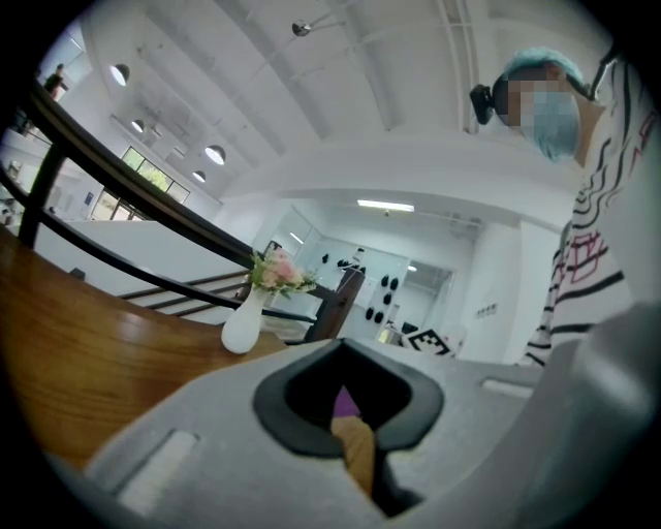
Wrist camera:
Input: camera to the spot at pixel (391, 143) distance pls
Output: 2.08 metres.
Input: What is the distance between the spot at pixel (425, 272) and the spot at pixel (398, 276), measured point to point?
Output: 0.84 metres.
Input: What distance is the spot at pixel (447, 173) from the camera at?
Output: 1.45 metres.
Input: I'd like the distance from the camera to the spot at pixel (353, 195).
Output: 2.14 metres.
Input: Compute the depth of the spot at pixel (398, 276) in camera coordinates.
Output: 3.53 metres.
Input: What's the distance to the spot at pixel (425, 272) from the camera position?
Output: 3.71 metres.
Input: What's the straight distance from the spot at pixel (353, 195) over to the spot at pixel (391, 143)?
Output: 1.17 metres.
